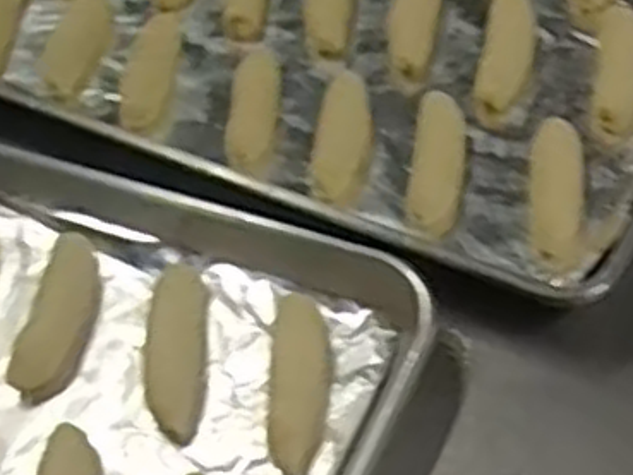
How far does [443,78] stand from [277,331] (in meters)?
0.19

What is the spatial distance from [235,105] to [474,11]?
15.8cm

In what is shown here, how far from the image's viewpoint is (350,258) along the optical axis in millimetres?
522

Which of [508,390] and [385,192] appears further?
[385,192]

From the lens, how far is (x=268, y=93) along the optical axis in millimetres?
602

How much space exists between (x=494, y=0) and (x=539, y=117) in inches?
3.60

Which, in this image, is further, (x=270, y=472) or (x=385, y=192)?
(x=385, y=192)

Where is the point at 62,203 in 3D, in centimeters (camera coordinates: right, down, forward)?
(-12.8, -1.7, 57.6)

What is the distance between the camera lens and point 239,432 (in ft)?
1.56

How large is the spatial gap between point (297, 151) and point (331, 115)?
0.03 metres

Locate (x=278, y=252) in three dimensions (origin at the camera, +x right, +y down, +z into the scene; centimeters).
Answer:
(-1.8, 0.8, 54.0)

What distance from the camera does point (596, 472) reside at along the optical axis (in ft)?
1.44

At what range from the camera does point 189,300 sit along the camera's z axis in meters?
0.52

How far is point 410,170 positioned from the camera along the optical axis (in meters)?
0.55

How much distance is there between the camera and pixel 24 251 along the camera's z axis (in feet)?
1.84

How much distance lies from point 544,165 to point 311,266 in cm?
12.7

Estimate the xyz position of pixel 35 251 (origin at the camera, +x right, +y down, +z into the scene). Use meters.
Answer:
(-0.139, 0.007, 0.564)

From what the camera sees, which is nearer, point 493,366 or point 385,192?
point 493,366

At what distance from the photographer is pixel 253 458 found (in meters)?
0.47

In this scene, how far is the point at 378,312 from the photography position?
0.51m

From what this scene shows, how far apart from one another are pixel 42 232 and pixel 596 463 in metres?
0.30
